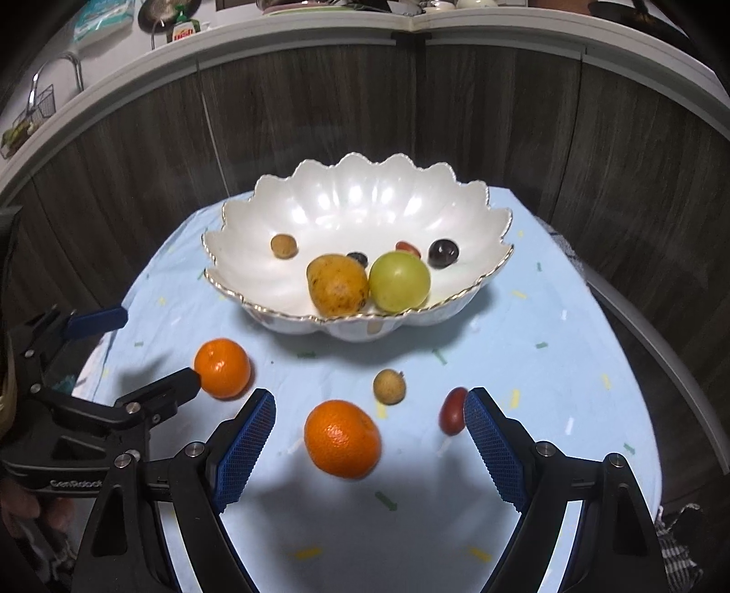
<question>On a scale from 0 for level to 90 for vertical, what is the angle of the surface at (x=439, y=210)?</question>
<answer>Roughly 50 degrees</answer>
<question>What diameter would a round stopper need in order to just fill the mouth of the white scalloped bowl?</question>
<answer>Roughly 270 mm</answer>
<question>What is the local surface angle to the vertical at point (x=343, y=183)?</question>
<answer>Roughly 41 degrees</answer>
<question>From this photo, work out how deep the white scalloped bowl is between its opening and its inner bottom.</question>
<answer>Roughly 63 mm</answer>
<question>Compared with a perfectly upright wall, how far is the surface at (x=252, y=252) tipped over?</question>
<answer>Roughly 40 degrees</answer>
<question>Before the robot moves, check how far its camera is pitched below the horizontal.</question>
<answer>Roughly 45 degrees</answer>
